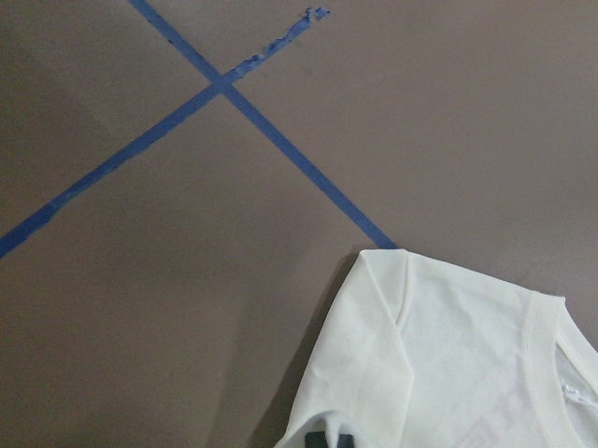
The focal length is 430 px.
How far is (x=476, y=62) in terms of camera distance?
1.238ft

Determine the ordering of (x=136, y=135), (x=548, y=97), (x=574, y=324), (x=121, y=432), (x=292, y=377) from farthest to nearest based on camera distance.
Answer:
(x=548, y=97) → (x=574, y=324) → (x=136, y=135) → (x=292, y=377) → (x=121, y=432)

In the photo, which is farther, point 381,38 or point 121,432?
point 381,38

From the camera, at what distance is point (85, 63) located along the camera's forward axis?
29.4cm

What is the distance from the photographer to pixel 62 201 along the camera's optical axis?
0.263 meters

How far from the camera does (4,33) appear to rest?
287 mm

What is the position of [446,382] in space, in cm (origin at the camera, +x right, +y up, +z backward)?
(9.6, -10.2, -28.5)

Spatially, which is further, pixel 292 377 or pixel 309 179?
pixel 309 179

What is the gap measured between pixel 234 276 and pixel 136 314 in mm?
61

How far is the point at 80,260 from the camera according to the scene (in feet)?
0.839

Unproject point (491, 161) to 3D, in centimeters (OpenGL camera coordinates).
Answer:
(15.4, 5.2, -34.9)

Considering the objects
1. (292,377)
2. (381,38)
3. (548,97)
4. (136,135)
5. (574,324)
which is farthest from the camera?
(548,97)

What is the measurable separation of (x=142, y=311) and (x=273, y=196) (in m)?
0.110

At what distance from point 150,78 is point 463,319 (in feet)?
0.898

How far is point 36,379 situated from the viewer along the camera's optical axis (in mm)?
233

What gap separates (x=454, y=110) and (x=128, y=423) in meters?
0.322

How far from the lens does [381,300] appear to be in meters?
0.289

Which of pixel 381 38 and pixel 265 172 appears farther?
pixel 381 38

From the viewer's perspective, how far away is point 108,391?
23.9cm

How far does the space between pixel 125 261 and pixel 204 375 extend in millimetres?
82

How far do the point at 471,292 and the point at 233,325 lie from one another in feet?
0.554

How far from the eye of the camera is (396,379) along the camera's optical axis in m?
0.277

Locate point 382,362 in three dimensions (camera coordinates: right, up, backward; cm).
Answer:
(5.3, -8.7, -27.8)
